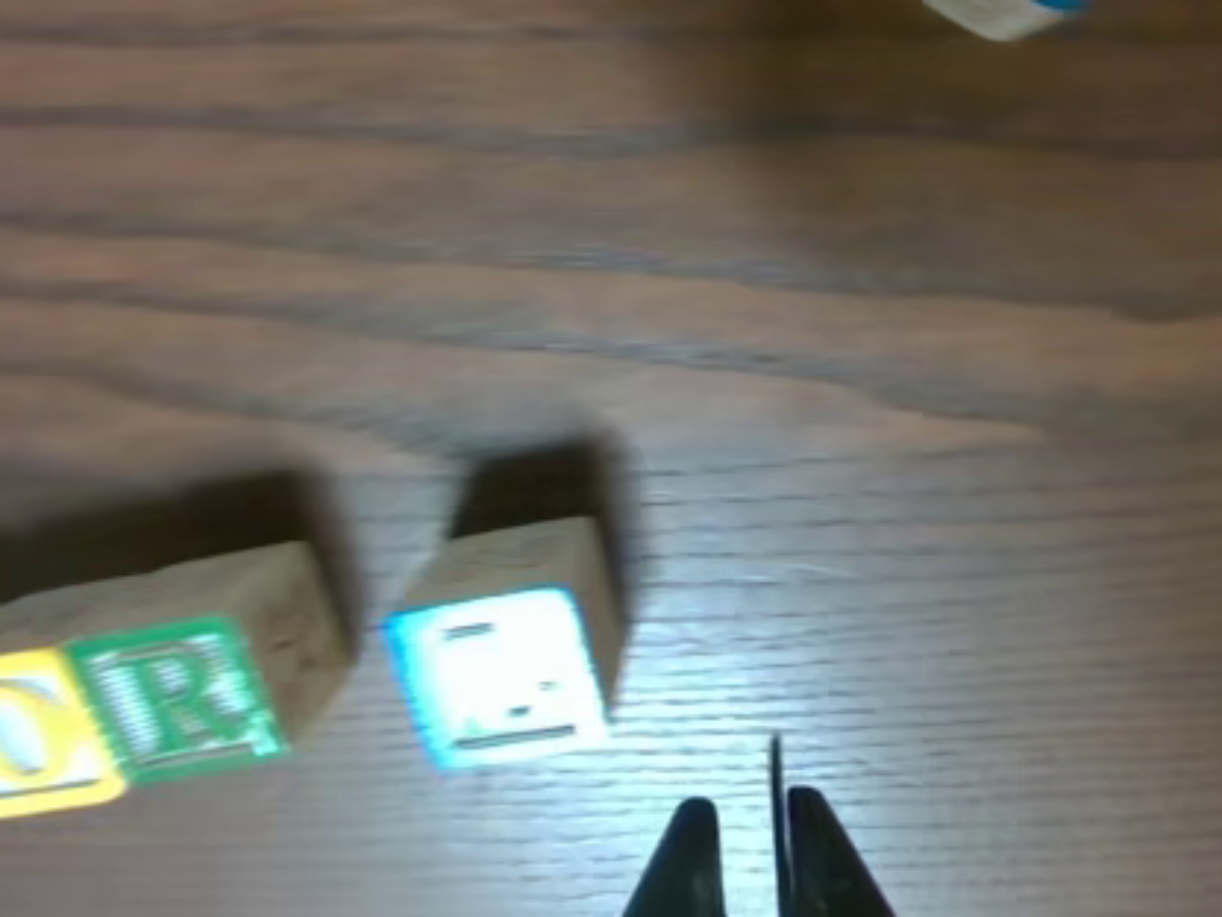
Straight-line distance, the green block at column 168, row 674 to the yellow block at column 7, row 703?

about 2.8 centimeters

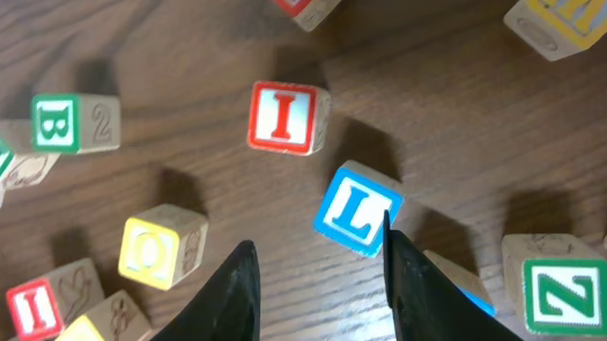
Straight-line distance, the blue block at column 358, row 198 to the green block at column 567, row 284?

about 8.5 centimeters

